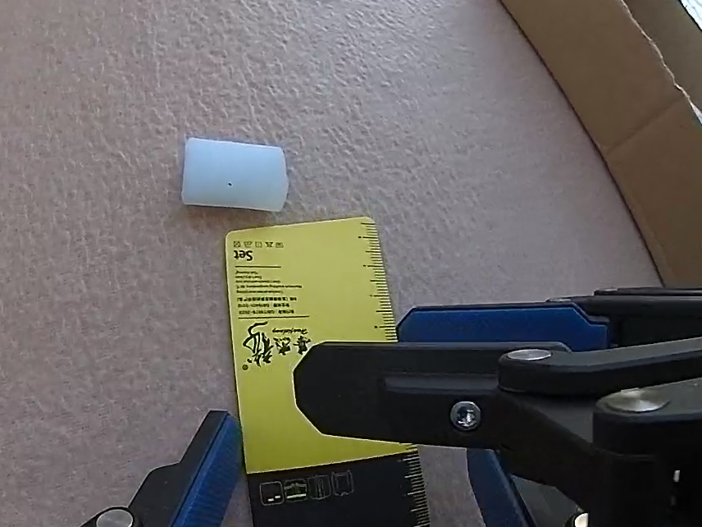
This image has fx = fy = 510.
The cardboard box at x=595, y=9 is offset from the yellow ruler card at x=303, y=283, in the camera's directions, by 13.9 cm right, 14.3 cm up and 6.4 cm forward.
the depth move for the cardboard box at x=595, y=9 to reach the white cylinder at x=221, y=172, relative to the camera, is closer
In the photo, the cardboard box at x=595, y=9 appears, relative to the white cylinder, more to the right.
